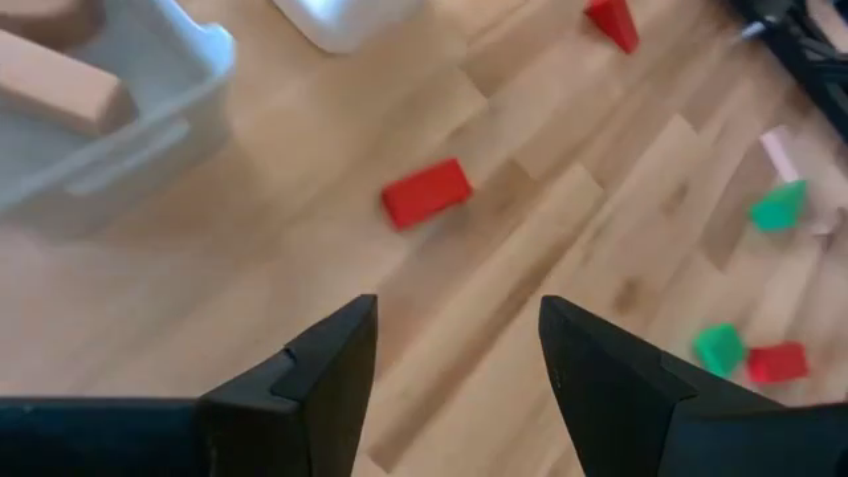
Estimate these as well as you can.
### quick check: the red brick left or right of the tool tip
left

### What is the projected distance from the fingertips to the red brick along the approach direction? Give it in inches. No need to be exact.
8

